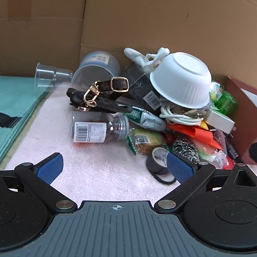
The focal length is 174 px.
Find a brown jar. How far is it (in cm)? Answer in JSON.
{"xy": [97, 129], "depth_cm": 24.9}
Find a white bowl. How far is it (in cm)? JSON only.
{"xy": [182, 80], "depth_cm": 24.4}
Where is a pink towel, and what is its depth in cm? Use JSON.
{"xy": [85, 171], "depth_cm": 22.6}
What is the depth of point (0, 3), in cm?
29.5
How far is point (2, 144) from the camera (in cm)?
22.6
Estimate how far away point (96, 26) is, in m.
0.335
